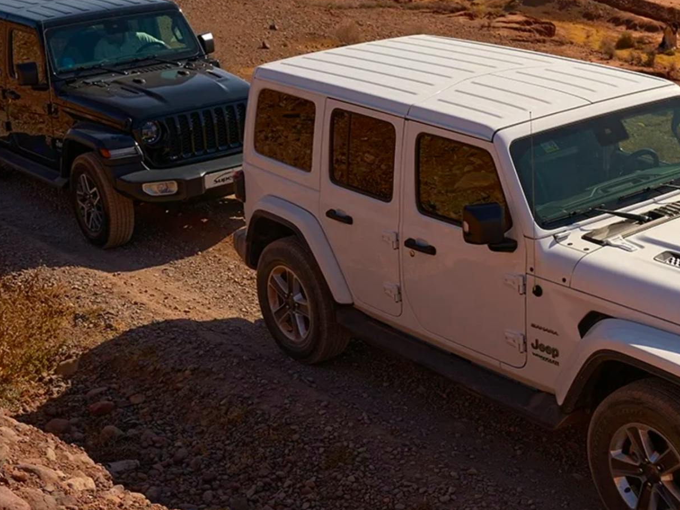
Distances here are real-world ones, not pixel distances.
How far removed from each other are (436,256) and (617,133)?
1246 mm

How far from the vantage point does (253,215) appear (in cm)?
796

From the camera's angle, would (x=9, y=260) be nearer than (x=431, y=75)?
No

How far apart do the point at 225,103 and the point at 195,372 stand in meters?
3.32

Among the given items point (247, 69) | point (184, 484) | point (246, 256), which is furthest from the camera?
point (247, 69)

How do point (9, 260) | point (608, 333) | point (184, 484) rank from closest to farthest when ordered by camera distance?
point (608, 333) < point (184, 484) < point (9, 260)

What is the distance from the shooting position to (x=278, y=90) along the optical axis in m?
7.61

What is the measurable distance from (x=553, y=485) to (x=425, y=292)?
4.27 ft

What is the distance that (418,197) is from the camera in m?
6.59

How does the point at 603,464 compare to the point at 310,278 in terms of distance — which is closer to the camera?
the point at 603,464

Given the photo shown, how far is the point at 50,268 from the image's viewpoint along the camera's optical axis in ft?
32.5

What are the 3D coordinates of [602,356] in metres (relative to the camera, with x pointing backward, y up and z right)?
(-5.53, -0.49, 1.28)

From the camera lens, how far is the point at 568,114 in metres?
6.29

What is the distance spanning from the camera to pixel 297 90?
24.4ft

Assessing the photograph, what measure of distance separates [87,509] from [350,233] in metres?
2.38

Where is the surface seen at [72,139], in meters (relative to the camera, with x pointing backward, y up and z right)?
(-10.44, 1.06, -2.46)

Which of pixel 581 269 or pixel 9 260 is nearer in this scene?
pixel 581 269

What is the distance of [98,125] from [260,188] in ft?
9.81

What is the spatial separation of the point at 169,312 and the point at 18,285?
1395 millimetres

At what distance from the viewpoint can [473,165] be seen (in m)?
6.25

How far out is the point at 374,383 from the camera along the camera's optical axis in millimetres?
7627

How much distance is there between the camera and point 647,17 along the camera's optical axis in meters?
27.7

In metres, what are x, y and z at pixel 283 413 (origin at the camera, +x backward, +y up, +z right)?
(-7.22, -1.00, -0.36)
